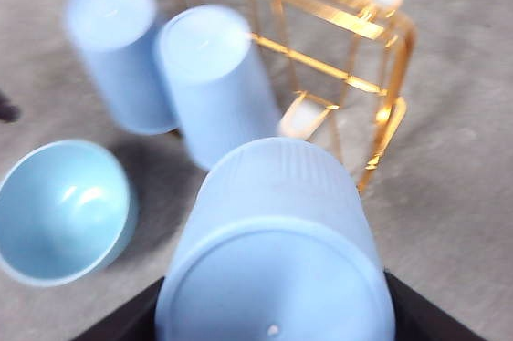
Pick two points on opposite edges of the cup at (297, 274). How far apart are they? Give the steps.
Physical size ≈ 4.8 cm
Endpoints: (168, 274), (382, 274)
Apparent size = 382 − 168 = 214 px
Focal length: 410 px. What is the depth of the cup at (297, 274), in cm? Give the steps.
Depth = focal length × physical size / apparent size = 410 × 4.8 / 214 = 9.2 cm
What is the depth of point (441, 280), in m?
0.327
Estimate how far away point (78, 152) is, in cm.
34.9
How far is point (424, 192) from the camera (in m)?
0.348
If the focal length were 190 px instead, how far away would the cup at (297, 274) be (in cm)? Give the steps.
Depth = focal length × physical size / apparent size = 190 × 4.8 / 214 = 4.3 cm
